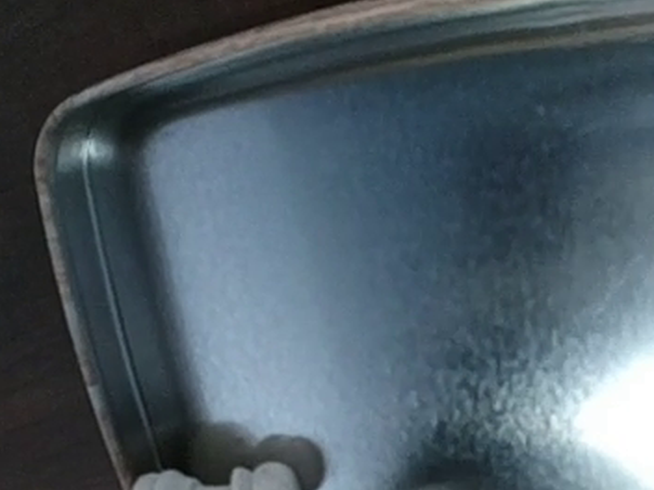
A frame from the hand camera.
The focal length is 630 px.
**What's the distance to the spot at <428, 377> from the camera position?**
~3.7 inches

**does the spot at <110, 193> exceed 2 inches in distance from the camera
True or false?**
true

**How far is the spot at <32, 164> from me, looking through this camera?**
~4.5 inches

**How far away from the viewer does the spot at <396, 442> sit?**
~3.9 inches

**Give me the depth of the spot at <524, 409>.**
~3.6 inches

